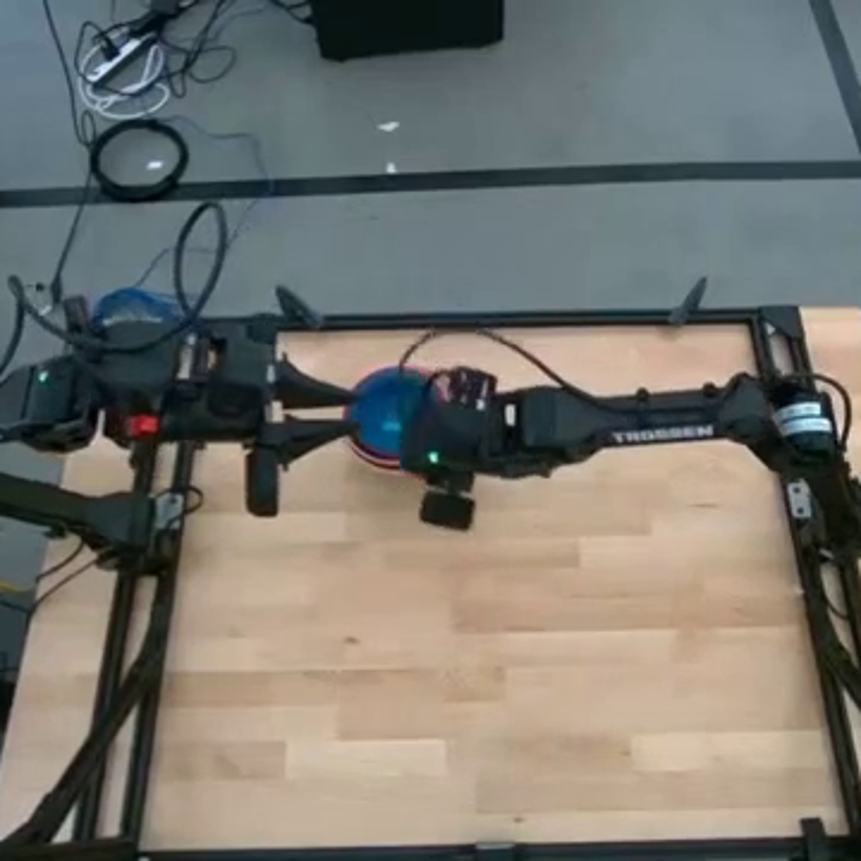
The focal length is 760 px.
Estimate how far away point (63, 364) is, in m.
0.631
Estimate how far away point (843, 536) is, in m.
0.912
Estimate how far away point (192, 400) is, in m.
0.643
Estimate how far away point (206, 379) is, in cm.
65.4
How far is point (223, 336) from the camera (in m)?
0.630
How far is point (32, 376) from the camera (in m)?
0.631
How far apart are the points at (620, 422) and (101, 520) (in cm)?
61.0
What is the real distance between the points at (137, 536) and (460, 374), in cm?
43.2
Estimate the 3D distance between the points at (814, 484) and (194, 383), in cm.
62.6
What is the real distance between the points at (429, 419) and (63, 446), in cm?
31.6
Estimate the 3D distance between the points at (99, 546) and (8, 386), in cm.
31.6
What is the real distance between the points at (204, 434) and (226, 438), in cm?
1.9
